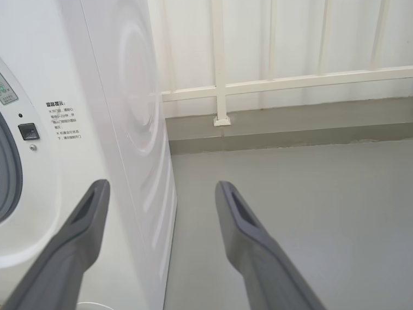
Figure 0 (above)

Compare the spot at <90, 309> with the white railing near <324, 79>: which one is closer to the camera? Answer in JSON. {"value": "spot at <90, 309>"}
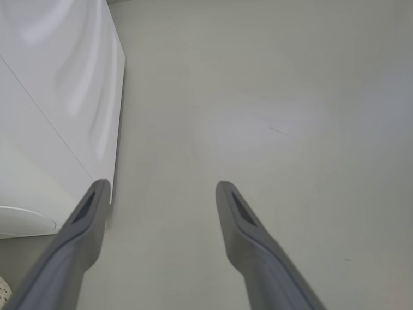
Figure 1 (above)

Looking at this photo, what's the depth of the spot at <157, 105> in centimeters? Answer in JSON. {"value_cm": 50.5}
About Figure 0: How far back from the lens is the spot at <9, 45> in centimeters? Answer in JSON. {"value_cm": 22.4}
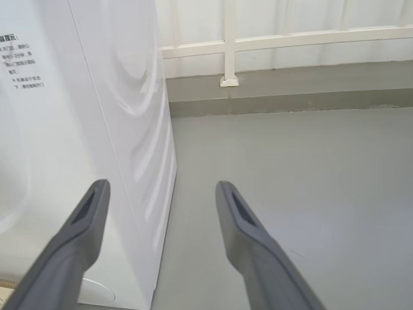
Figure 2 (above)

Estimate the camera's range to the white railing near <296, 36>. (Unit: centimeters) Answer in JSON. {"value_cm": 96.1}
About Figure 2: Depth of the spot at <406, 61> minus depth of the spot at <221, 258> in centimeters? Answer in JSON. {"value_cm": 58.0}
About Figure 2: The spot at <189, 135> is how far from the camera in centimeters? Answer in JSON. {"value_cm": 94.7}
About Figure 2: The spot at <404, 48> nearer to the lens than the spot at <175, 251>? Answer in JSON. {"value": false}
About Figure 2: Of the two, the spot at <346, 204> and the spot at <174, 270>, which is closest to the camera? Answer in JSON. {"value": "spot at <174, 270>"}
